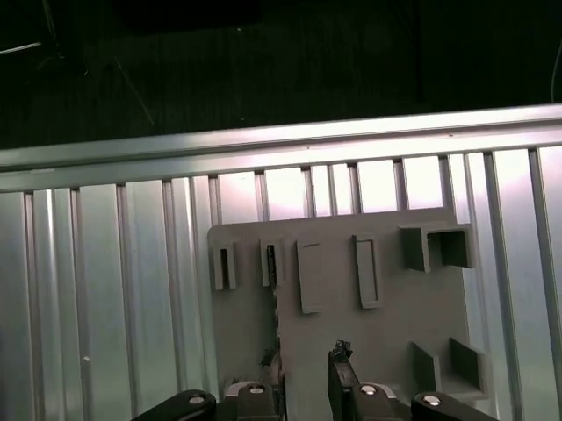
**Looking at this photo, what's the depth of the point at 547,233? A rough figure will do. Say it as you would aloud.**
Thirty centimetres.

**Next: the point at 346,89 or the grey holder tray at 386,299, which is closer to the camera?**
The grey holder tray at 386,299.

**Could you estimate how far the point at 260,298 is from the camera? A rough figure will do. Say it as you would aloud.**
Twenty-nine centimetres.

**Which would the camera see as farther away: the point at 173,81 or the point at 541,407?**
The point at 173,81.

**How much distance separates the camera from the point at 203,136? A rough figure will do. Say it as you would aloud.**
Thirty centimetres.

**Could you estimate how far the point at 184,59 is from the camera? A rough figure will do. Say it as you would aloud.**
One hundred twelve centimetres.

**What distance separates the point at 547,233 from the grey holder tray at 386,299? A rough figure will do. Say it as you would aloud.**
Fifteen centimetres.

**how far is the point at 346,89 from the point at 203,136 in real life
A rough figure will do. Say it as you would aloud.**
Ninety-three centimetres.

